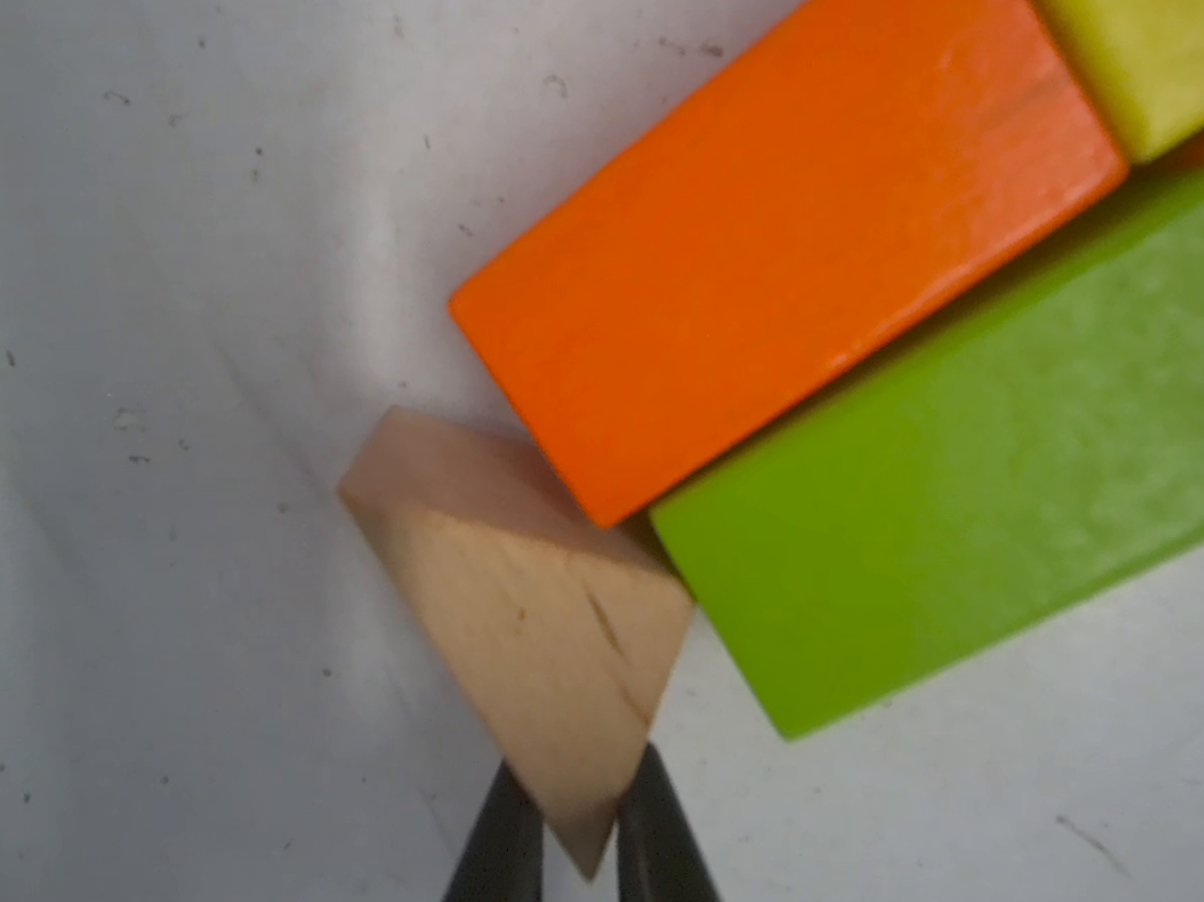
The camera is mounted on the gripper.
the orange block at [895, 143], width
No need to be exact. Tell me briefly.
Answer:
The orange block at [895, 143] measures 29mm across.
